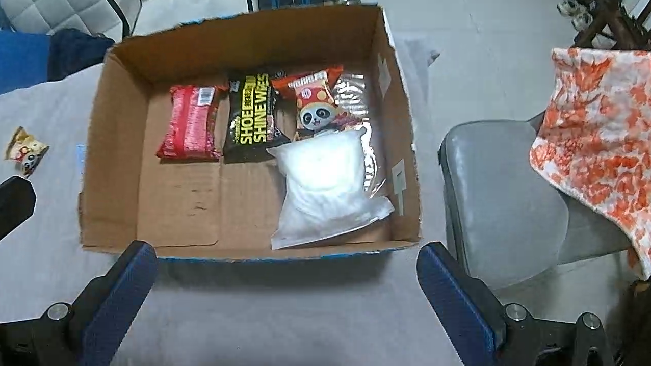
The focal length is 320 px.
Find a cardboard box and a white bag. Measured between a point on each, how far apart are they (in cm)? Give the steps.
Cardboard box: at (210, 211), depth ≈ 35.7 cm
White bag: at (326, 202), depth ≈ 28.6 cm
Offset in the image plane ≈ 12.7 cm
Depth offset = 35.7 - 28.6 = 7.1 cm
Distance = sqrt(offset in the image plane^2 + depth offset^2) = sqrt(12.7^2 + 7.1^2) = 14.5 cm
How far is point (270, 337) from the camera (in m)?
0.301
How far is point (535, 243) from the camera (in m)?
0.522
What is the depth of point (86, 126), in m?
0.428
